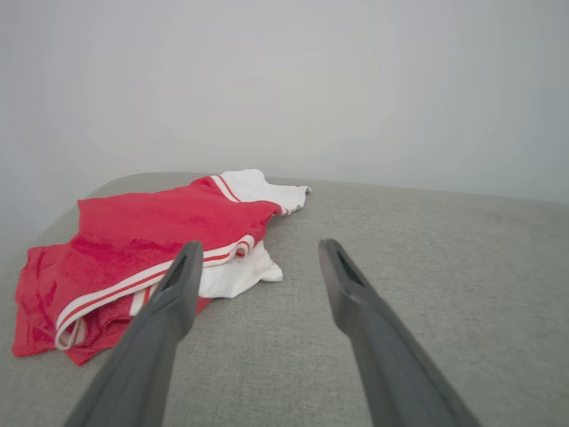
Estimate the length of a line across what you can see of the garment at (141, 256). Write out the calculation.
Real size ~ 33.2 cm
Opposite edges: (18, 308), (306, 187)
Apparent size = sqrt((306 - 18)**2 + (308 - 187)**2) = 312 px
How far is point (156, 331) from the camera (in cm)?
7.4
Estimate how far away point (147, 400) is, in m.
0.062
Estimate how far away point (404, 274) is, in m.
0.270
